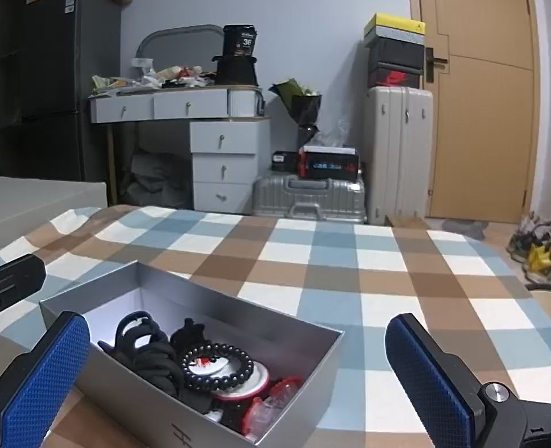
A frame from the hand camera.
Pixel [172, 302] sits 0.266 m from the camera.
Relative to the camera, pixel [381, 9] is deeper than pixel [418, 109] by 0.305 m.
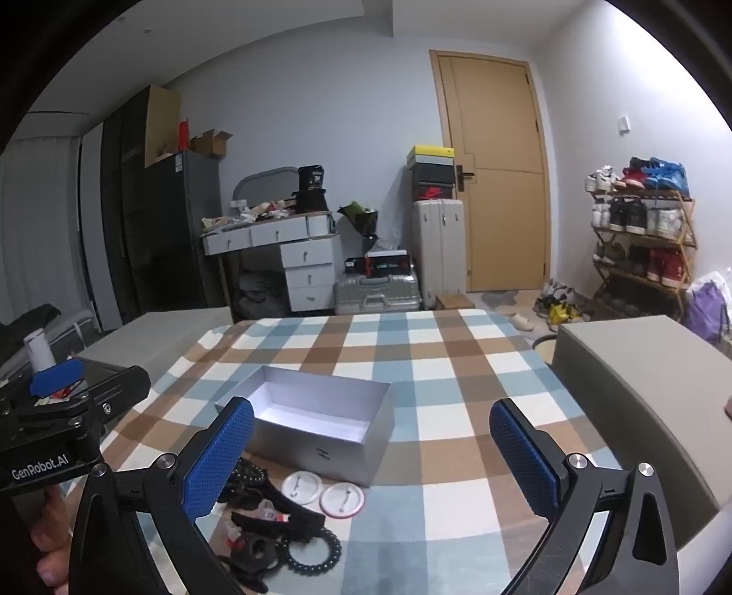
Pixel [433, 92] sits 1.664 m from the camera.
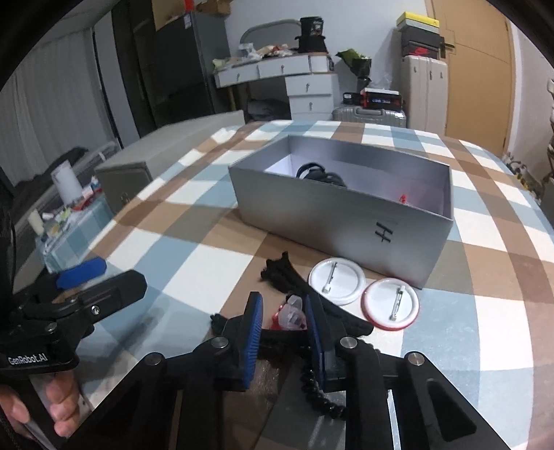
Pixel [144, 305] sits 0.164 m from the camera.
